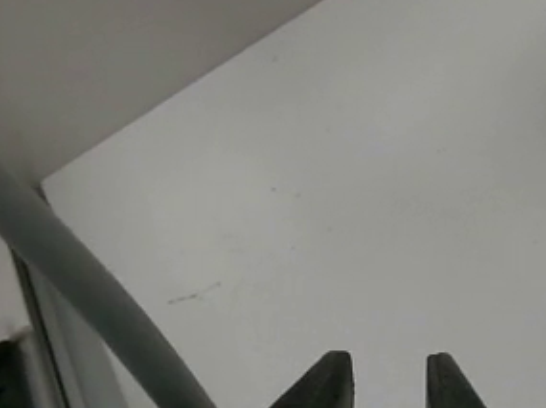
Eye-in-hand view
The photo places pixel [382, 202] at a depth of 51.9 cm.
Of pixel [472, 278] and pixel [56, 370], the camera is closer to pixel [472, 278].
Measured from the camera, pixel [426, 280] is 45.2 cm away.
The estimated depth of pixel [119, 35] from the camera is 71.5 cm.
